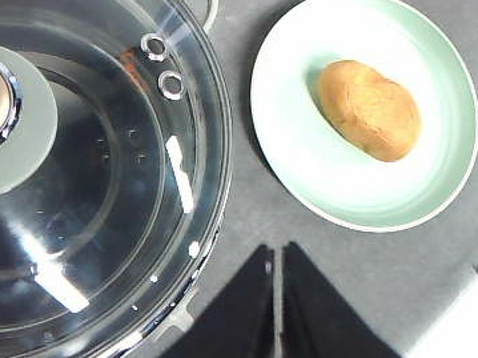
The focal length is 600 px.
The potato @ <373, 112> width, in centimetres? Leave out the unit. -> 5.7
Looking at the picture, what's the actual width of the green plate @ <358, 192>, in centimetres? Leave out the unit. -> 20.2
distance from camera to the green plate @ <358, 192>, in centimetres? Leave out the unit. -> 49.3
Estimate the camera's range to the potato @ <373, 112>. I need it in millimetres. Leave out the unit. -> 459
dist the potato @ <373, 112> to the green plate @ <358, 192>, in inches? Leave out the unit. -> 2.9
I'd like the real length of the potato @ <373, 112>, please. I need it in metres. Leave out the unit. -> 0.089
